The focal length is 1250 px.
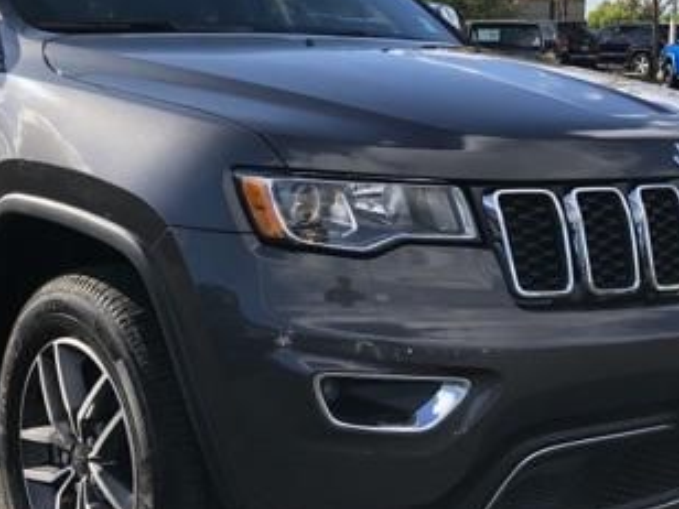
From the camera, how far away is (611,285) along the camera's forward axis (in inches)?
101

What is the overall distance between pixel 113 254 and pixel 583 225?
104cm

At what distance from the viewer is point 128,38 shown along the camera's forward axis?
10.6ft

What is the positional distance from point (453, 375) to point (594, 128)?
679 millimetres

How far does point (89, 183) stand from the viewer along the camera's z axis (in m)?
2.70

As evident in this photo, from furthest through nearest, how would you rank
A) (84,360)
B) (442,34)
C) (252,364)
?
(442,34) → (84,360) → (252,364)

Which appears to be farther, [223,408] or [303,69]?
[303,69]

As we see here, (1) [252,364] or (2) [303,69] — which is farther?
(2) [303,69]

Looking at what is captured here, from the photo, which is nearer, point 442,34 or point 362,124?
point 362,124

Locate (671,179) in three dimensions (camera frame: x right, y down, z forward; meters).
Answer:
(0.71, -0.16, 2.73)

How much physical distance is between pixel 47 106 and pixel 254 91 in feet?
1.81

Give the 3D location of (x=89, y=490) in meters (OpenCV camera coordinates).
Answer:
(-0.59, 0.56, 2.93)

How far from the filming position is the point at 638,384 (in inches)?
99.8

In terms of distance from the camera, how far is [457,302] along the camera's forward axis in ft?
7.82

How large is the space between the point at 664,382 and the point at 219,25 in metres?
1.67

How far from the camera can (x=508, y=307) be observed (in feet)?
7.94

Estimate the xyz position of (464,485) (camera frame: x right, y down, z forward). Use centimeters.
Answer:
(24, 44, 240)

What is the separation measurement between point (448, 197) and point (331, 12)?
5.53 ft

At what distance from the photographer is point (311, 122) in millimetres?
2498

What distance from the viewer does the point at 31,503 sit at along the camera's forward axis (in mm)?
3121

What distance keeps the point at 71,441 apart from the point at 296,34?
1380 millimetres

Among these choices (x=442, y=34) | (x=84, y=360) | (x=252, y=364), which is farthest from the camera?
(x=442, y=34)

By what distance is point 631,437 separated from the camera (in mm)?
2551
